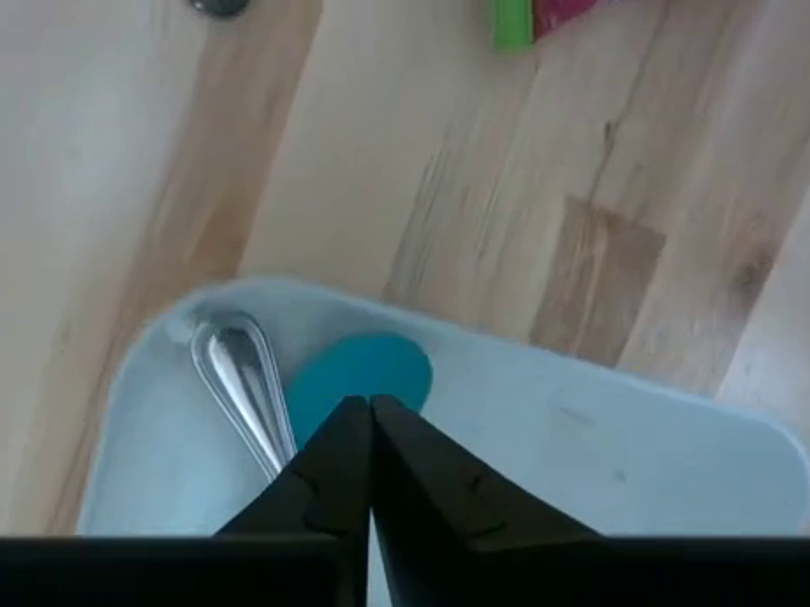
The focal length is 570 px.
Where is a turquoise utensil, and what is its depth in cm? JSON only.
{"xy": [360, 380], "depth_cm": 17.8}
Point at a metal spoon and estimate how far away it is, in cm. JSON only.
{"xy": [249, 382], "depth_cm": 16.9}
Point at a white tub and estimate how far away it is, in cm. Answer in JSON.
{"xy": [671, 460], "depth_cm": 20.6}
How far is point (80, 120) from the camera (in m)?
0.15
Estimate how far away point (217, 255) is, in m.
0.17
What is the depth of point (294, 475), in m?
0.07
